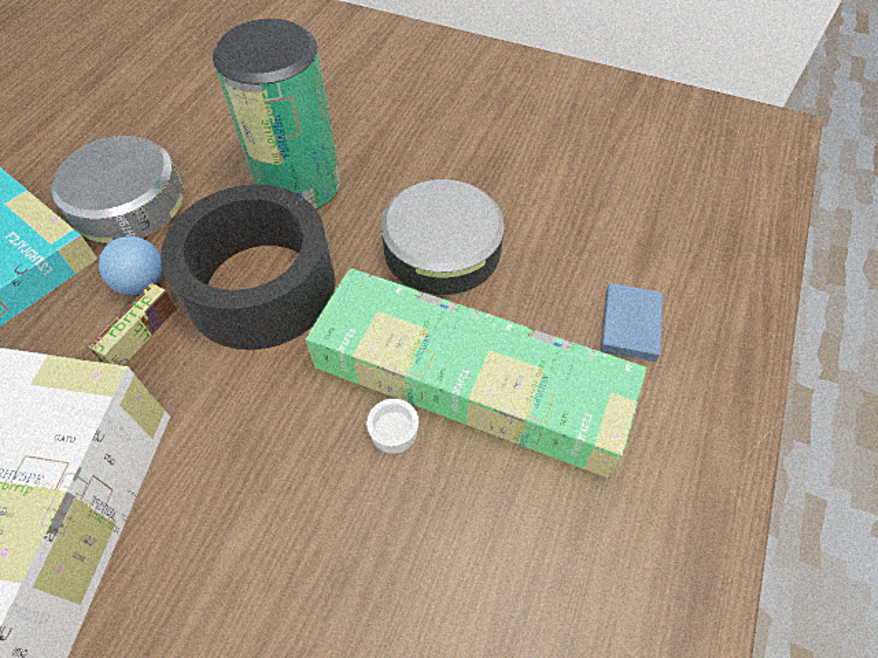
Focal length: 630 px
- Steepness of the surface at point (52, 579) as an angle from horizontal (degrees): 90
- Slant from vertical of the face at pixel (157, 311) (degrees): 1
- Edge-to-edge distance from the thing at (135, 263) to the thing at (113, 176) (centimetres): 2
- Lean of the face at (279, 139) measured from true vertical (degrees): 0
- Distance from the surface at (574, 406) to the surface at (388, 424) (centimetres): 11
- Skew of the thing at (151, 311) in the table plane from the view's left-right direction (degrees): 61
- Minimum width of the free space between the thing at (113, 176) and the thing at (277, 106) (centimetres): 6
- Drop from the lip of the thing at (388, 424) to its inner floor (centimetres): 1
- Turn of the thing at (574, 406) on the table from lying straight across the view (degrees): 22
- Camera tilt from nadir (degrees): 33
